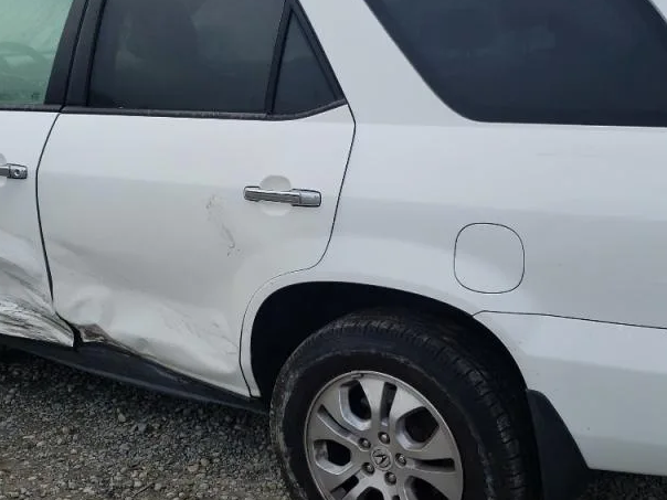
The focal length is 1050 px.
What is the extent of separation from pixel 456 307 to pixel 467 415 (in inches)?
10.8

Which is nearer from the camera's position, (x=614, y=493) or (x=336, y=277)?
(x=336, y=277)

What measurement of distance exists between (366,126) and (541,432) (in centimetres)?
90

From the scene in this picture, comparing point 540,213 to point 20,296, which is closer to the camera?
point 540,213

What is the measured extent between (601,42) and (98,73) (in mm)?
1623

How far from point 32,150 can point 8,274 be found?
1.54 ft

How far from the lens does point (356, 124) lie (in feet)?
9.12

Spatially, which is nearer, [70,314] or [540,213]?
[540,213]

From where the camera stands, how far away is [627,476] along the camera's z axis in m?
3.49

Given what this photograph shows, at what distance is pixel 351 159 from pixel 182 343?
874 millimetres

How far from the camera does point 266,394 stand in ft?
10.5

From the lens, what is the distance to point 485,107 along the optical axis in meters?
2.63

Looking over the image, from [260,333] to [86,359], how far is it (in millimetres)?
784

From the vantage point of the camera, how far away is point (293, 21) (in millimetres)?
2940

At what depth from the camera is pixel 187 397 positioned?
130 inches

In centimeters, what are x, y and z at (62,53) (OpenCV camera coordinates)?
(-89, -65, 343)

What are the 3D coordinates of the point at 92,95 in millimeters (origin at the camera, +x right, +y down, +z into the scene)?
(-773, -495, 3349)

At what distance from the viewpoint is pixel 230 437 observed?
3.83m

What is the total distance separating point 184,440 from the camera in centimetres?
381

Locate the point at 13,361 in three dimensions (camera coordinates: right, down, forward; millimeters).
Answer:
(-1406, 490, 4610)

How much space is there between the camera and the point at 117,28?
3.35 metres
